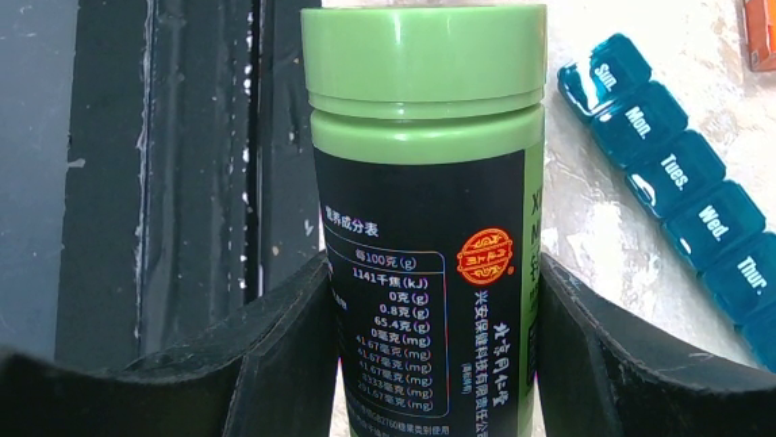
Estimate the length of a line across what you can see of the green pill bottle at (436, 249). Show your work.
Actual size ≈ 4.5 cm
Edges: (327, 252), (538, 248)
Size in pixels = √((538 − 327)² + (252 − 248)²) = 211 px
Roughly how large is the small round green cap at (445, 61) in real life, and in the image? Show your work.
Actual size ≈ 4.5 cm
Edges: (305, 64), (546, 60)
Size in pixels = √((546 − 305)² + (64 − 60)²) = 241 px
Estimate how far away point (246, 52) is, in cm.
30.5
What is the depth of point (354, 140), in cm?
9.6
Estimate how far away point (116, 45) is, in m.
0.313
